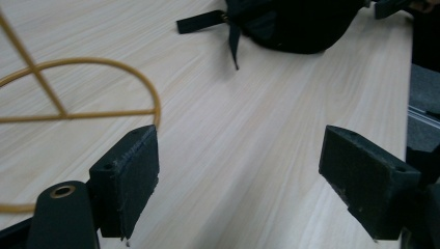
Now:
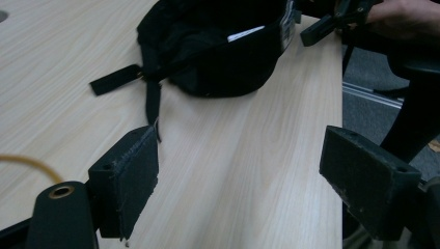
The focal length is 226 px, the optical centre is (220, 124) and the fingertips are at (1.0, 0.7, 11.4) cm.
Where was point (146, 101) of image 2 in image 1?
[229, 36]
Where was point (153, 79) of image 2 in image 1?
[235, 21]
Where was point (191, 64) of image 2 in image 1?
[272, 9]
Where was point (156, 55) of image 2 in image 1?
[239, 2]
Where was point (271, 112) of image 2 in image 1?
[336, 71]
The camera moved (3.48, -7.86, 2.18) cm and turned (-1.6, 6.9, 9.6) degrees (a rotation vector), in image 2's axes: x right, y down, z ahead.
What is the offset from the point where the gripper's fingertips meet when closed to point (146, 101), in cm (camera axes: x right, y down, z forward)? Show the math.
In image 1: (229, 36)
Lens distortion: small
Corrected for the turn = (229, 36) rotated by (1.6, -6.9, -9.6) degrees = (186, 30)
Shift in y = 30 - 101 = -71 px
Pixels from centre = 30 - 124 = -94 px
Depth = (focal length * move down - pixels from centre * move ahead) / shift = (226 * (-7.86) - (-94) * 2.18) / (-71) = (-1776.36 - (-204.92)) / (-71) = -1571.44 / (-71) = 22.1 cm
Right of the camera = (x - centre x) * depth / focal length = (146 - 220) * 22.1 / 226 = -7.2 cm
Down from the camera = (y - centre y) * depth / focal length = (101 - 124) * 22.1 / 226 = -2.2 cm
From the fingertips = (right, down, depth) - fingertips = (-7.2, -2.2, 22.1) - (1.0, 0.7, 11.4) = (-8.2, -2.9, 10.7) cm
Would the fingertips close on that exact spot? no
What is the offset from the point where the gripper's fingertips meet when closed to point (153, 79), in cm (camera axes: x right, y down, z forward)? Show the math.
In image 1: (235, 21)
Lens distortion: small
Corrected for the turn = (235, 21) rotated by (1.6, -6.9, -9.6) degrees = (190, 14)
Shift in y = 14 - 79 = -65 px
Pixels from centre = 14 - 124 = -110 px
Depth = (focal length * move down - pixels from centre * move ahead) / shift = (226 * (-7.86) - (-110) * 2.18) / (-65) = (-1776.36 - (-239.8)) / (-65) = -1536.56 / (-65) = 23.6 cm
Right of the camera = (x - centre x) * depth / focal length = (153 - 220) * 23.6 / 226 = -7.0 cm
Down from the camera = (y - centre y) * depth / focal length = (79 - 124) * 23.6 / 226 = -4.7 cm
From the fingertips = (right, down, depth) - fingertips = (-7.0, -4.7, 23.6) - (1.0, 0.7, 11.4) = (-8.0, -5.4, 12.2) cm
Would the fingertips close on that exact spot? no
